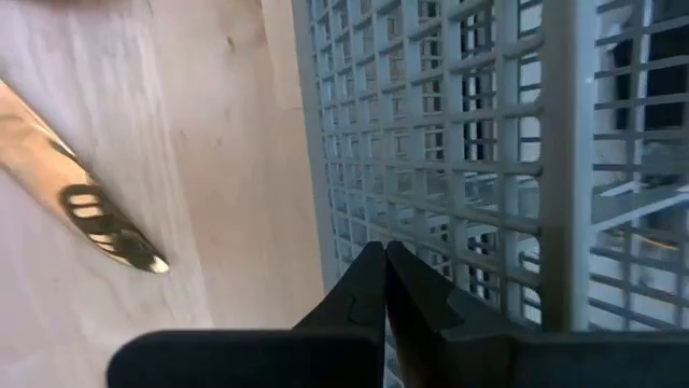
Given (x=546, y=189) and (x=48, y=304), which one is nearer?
(x=546, y=189)

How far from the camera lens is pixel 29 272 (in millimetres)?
128

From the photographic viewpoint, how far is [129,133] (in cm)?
13.8

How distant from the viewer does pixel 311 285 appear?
0.18 metres

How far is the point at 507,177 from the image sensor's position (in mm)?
81

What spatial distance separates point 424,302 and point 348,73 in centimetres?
9.7

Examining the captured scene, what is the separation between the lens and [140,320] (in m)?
0.15

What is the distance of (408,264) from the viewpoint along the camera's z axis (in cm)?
8.7

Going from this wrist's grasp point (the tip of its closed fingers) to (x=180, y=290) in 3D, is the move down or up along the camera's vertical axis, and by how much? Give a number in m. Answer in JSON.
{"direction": "down", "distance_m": 0.023}

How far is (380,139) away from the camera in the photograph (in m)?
0.13

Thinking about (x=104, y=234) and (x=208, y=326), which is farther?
(x=208, y=326)

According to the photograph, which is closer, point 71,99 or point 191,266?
point 71,99

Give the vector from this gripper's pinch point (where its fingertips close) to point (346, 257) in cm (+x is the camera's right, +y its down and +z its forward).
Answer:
(-1.1, 0.9, 5.0)

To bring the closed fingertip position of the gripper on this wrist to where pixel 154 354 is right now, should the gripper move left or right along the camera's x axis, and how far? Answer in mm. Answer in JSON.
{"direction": "left", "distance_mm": 30}

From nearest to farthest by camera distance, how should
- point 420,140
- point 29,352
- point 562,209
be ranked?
point 562,209 → point 420,140 → point 29,352

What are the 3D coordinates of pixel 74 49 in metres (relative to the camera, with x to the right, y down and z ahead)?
(-0.100, -0.055, 0.127)

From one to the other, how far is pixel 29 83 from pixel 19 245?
0.06m

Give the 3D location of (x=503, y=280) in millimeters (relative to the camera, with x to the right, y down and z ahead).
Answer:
(38, 20, 84)

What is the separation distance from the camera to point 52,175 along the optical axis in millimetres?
126

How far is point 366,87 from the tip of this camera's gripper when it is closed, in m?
0.06

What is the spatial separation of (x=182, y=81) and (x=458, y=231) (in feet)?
0.41

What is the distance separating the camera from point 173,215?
0.15 meters

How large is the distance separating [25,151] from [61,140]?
0.01 m

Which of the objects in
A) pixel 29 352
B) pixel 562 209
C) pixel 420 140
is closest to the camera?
pixel 562 209

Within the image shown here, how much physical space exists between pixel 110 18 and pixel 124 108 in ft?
0.11

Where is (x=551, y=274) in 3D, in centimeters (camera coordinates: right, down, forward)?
(4.1, 1.6, 6.9)

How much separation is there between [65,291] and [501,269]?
156 millimetres
